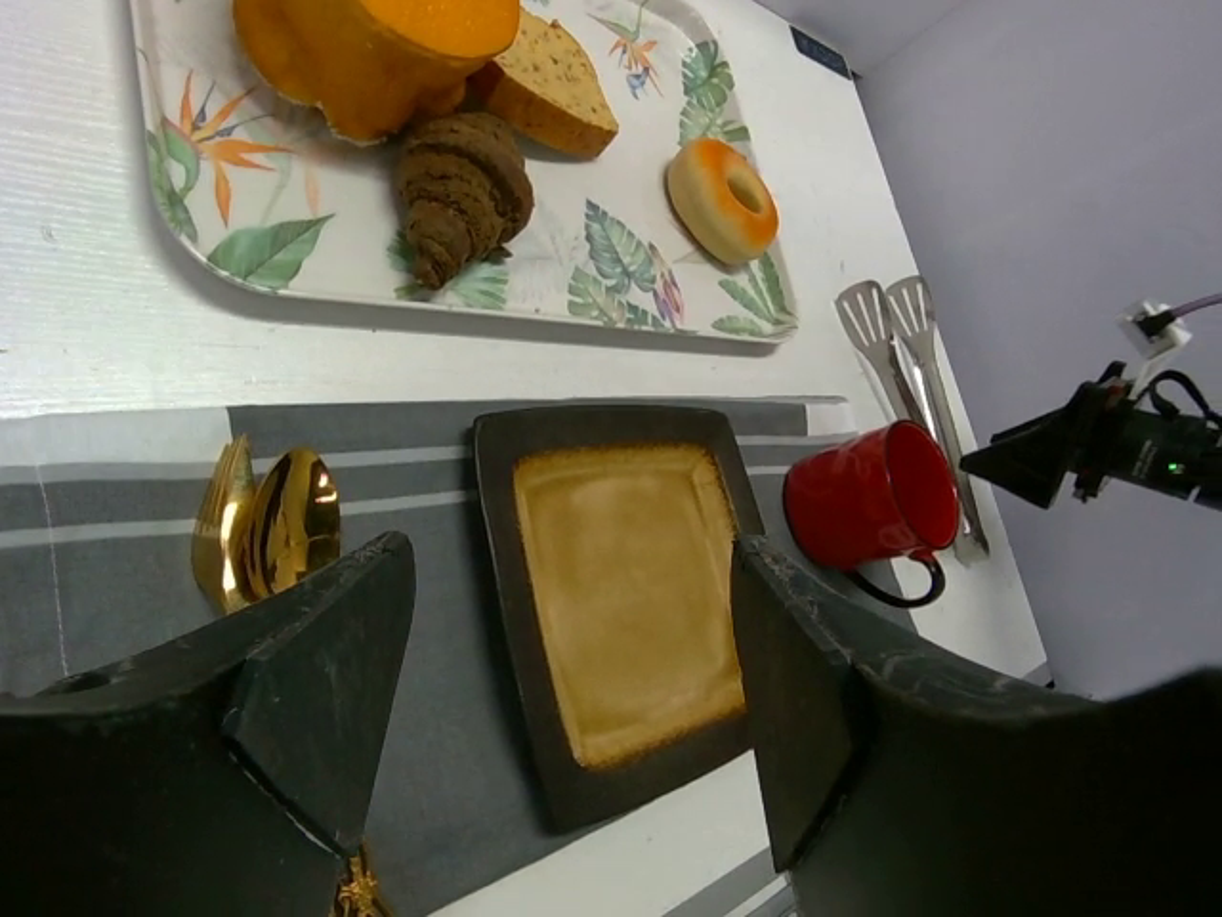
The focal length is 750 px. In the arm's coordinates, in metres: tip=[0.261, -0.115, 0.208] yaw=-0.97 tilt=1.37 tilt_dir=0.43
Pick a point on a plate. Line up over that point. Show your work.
Plate: pixel (617, 507)
Spot straight below the gripper: (264, 666)
Gap right in the picture ≈ 0.171 m
Gap up in the picture ≈ 0.104 m
Picture right, in the arm's axes = (cos(yaw), sin(yaw)) = (cos(-0.97), sin(-0.97)) = (0.565, -0.825)
Picture up, in the arm's axes = (-sin(yaw), cos(yaw)) = (0.825, 0.565)
Move = gap right * picture right + gap up * picture up = 0.171 * (0.565, -0.825) + 0.104 * (0.825, 0.565) = (0.182, -0.082) m
Goal = tip + move = (0.261, -0.115) + (0.182, -0.082) = (0.443, -0.197) m
Distance to move = sqrt(0.182^2 + (-0.082)^2) = 0.200 m
Lined up to begin with (within 0.02 m)? 0.200 >= 0.02, so no
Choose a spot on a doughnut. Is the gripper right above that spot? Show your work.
Doughnut: pixel (722, 205)
Spot straight below the gripper: (264, 666)
Gap right in the picture ≈ 0.234 m
Gap up in the picture ≈ 0.331 m
Picture right, in the arm's axes = (cos(yaw), sin(yaw)) = (cos(-0.97), sin(-0.97)) = (0.565, -0.825)
Picture up, in the arm's axes = (-sin(yaw), cos(yaw)) = (0.825, 0.565)
Move = gap right * picture right + gap up * picture up = 0.234 * (0.565, -0.825) + 0.331 * (0.825, 0.565) = (0.405, -0.006) m
Goal = tip + move = (0.261, -0.115) + (0.405, -0.006) = (0.666, -0.121) m
Distance to move = sqrt(0.405^2 + (-0.006)^2) = 0.405 m
Lined up (within 0.02 m)? 0.405 >= 0.02, so no
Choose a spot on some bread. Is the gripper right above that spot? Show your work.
Bread: pixel (541, 85)
Spot straight below the gripper: (264, 666)
Gap right in the picture ≈ 0.077 m
Gap up in the picture ≈ 0.323 m
Picture right, in the arm's axes = (cos(yaw), sin(yaw)) = (cos(-0.97), sin(-0.97)) = (0.565, -0.825)
Picture up, in the arm's axes = (-sin(yaw), cos(yaw)) = (0.825, 0.565)
Move = gap right * picture right + gap up * picture up = 0.077 * (0.565, -0.825) + 0.323 * (0.825, 0.565) = (0.310, 0.119) m
Goal = tip + move = (0.261, -0.115) + (0.310, 0.119) = (0.571, 0.004) m
Distance to move = sqrt(0.310^2 + 0.119^2) = 0.332 m
Lined up (within 0.02 m)? 0.332 >= 0.02, so no
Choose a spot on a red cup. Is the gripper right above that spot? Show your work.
Red cup: pixel (875, 497)
Spot straight below the gripper: (264, 666)
Gap right in the picture ≈ 0.329 m
Gap up in the picture ≈ 0.130 m
Picture right, in the arm's axes = (cos(yaw), sin(yaw)) = (cos(-0.97), sin(-0.97)) = (0.565, -0.825)
Picture up, in the arm's axes = (-sin(yaw), cos(yaw)) = (0.825, 0.565)
Move = gap right * picture right + gap up * picture up = 0.329 * (0.565, -0.825) + 0.130 * (0.825, 0.565) = (0.293, -0.198) m
Goal = tip + move = (0.261, -0.115) + (0.293, -0.198) = (0.554, -0.313) m
Distance to move = sqrt(0.293^2 + (-0.198)^2) = 0.354 m
Lined up (within 0.02 m)? 0.354 >= 0.02, so no
